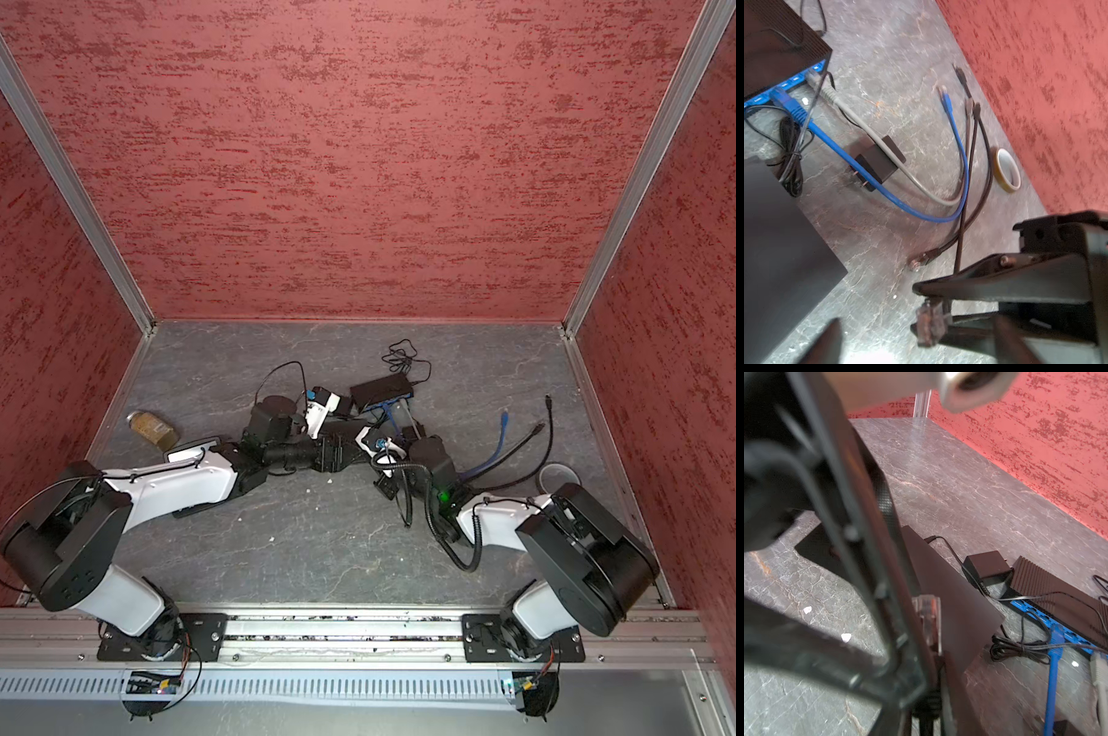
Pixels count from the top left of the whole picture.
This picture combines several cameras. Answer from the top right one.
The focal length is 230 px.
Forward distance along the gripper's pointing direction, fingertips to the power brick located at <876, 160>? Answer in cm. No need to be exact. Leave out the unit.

16

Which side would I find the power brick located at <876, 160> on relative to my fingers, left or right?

left

